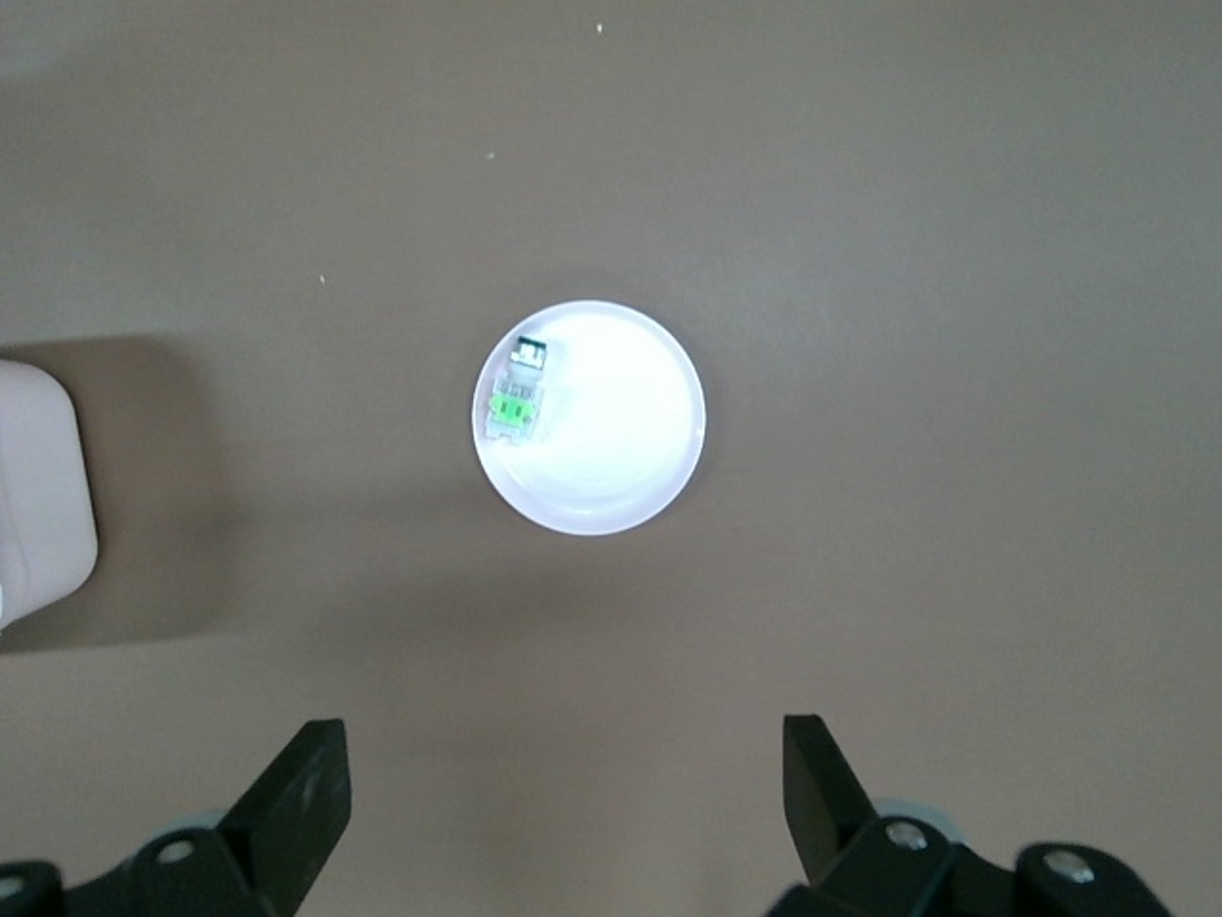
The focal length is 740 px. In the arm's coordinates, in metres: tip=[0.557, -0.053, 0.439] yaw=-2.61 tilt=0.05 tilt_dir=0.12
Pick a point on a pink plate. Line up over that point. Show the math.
Pink plate: pixel (611, 459)
Spot straight below the gripper: (622, 482)
Gap right in the picture ≈ -0.008 m
Gap up in the picture ≈ 0.018 m
Picture right, in the arm's axes = (cos(yaw), sin(yaw)) = (cos(-2.61), sin(-2.61)) = (-0.862, -0.507)
Picture up, in the arm's axes = (-sin(yaw), cos(yaw)) = (0.507, -0.862)
Move = gap right · picture right + gap up · picture up = -0.008 · (-0.862, -0.507) + 0.018 · (0.507, -0.862) = (0.016, -0.011) m
Goal = tip + move = (0.557, -0.053) + (0.016, -0.011) = (0.573, -0.064) m
Length of the move = √(0.016² + (-0.011)²) = 0.019 m
Lined up to begin with (within 0.02 m)? 0.019 < 0.02, so yes
